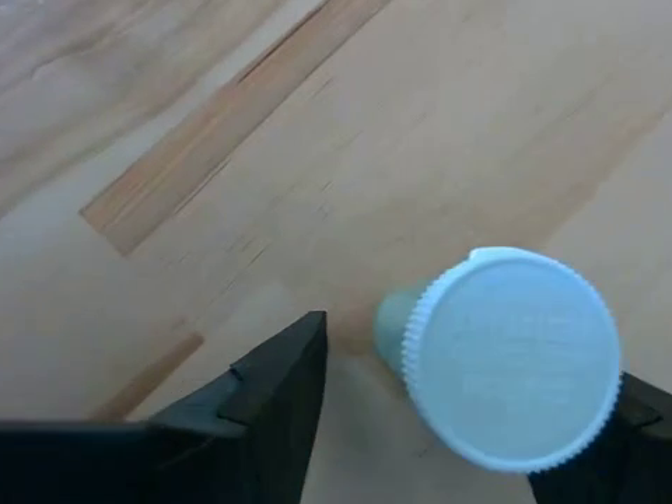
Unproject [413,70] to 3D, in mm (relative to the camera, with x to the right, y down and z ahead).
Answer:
(23, -53, 132)

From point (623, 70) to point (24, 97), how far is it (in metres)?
0.174

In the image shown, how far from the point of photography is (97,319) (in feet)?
0.406

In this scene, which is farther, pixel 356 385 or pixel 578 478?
pixel 356 385

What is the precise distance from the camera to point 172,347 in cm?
12.4

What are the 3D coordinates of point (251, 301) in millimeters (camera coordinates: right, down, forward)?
(-23, 13, 125)

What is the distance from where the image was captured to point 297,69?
0.131 metres

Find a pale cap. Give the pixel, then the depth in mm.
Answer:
(513, 356), 59 mm

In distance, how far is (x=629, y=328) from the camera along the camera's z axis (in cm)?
12.8

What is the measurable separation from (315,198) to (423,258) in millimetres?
35

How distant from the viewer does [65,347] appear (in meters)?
0.123

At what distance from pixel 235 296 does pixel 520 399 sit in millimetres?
85

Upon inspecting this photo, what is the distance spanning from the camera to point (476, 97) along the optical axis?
5.20 inches

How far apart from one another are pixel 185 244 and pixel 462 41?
0.100m

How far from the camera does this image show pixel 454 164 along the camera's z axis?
0.130 m

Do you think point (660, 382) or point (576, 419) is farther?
point (660, 382)

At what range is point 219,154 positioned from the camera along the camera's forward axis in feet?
0.421

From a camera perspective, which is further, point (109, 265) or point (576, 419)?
point (109, 265)
